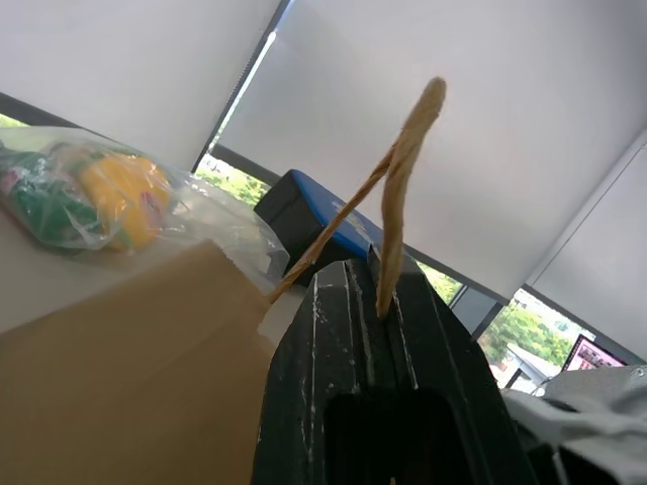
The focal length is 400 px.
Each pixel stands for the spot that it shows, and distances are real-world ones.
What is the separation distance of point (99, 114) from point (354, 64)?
49.0cm

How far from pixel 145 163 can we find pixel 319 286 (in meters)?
0.40

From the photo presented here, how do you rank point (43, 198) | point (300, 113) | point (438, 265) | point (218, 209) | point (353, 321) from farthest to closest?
point (438, 265)
point (300, 113)
point (218, 209)
point (43, 198)
point (353, 321)

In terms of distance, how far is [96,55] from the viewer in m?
0.59

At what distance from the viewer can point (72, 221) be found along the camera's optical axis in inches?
12.44

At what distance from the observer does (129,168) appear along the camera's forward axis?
37.7 cm

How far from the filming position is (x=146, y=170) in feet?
1.31

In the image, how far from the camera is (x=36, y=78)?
0.56m

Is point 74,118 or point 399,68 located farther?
point 399,68

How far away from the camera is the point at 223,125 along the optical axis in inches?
30.48

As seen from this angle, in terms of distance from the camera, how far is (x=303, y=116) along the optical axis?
830 millimetres

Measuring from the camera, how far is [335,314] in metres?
0.07

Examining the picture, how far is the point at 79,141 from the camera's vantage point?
38.0 cm

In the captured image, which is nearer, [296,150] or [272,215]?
[272,215]

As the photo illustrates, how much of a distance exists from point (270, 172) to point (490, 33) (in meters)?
0.60

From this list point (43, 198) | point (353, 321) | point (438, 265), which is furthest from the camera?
point (438, 265)

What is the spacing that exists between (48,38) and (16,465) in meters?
0.61

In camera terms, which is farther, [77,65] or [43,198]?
[77,65]

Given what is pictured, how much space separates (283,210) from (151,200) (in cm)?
25.2

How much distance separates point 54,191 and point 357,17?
26.39 inches

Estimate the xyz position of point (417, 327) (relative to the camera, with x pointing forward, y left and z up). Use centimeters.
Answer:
(6.3, -1.5, -1.3)

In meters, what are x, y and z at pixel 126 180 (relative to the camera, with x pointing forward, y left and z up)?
(0.367, 0.183, 0.059)

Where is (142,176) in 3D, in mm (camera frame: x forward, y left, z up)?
(386, 177, 66)
